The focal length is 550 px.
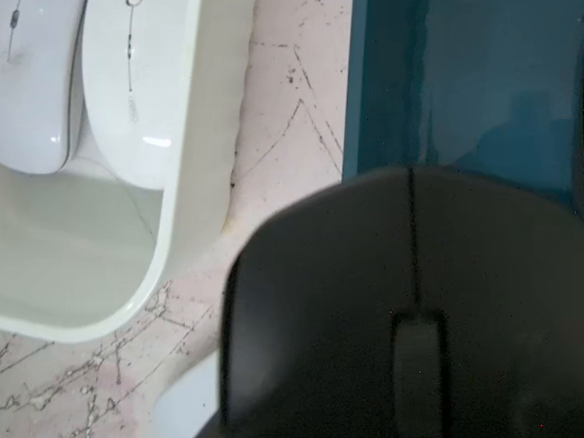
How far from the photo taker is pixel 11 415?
36.3 centimetres

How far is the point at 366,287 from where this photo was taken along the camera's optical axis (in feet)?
0.23

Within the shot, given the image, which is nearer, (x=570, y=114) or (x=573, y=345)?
(x=573, y=345)

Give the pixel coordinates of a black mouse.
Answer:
(421,360)

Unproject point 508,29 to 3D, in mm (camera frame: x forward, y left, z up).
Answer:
(220, -94, 77)

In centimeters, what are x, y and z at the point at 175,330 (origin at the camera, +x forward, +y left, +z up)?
(31.5, 5.5, -5.0)

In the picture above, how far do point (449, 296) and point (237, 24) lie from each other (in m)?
0.20

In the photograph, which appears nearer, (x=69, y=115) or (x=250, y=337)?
(x=250, y=337)

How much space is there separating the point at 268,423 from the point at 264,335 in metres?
0.01

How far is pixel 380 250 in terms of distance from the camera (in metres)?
0.07

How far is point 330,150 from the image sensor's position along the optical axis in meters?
0.27

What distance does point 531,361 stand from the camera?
0.07 m

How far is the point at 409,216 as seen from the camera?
0.07 m

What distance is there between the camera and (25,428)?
1.182ft

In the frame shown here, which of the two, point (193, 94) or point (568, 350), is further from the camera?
point (193, 94)

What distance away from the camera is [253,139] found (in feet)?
0.93

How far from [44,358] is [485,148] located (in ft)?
0.85

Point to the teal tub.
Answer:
[408,19]

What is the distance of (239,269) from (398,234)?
21 mm
